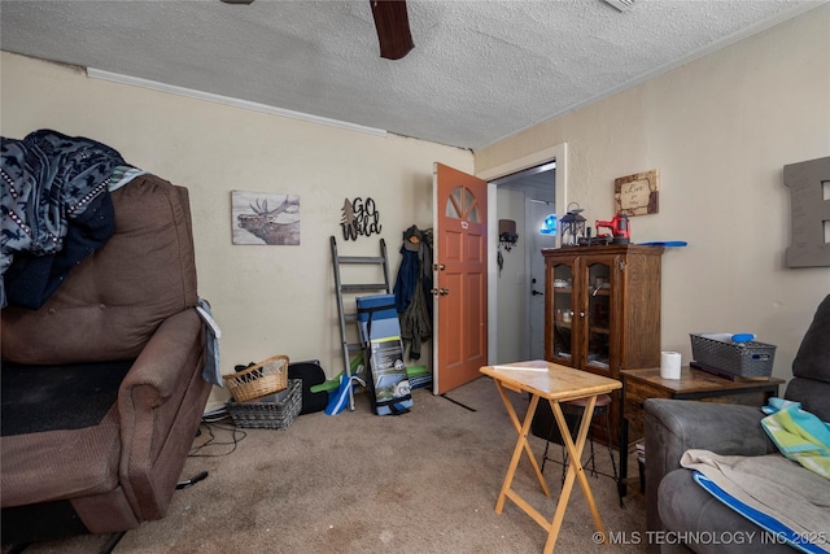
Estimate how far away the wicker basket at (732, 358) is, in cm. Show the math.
Opposite edges: (691, 353), (775, 353)
True span ≈ 35.6 cm
Span in pixels = 775 - 691 = 84 px
Focal length ≈ 350 px
Distance = focal length · true span / span in pixels = 350 · 35.6 / 84 = 148.3 cm
